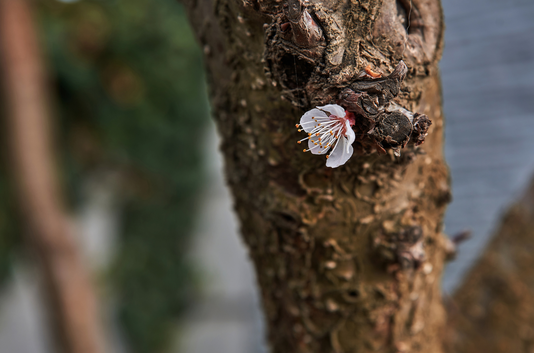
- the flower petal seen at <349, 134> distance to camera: 0.197 metres
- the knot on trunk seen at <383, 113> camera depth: 0.194 metres
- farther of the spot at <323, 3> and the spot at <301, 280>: the spot at <301, 280>
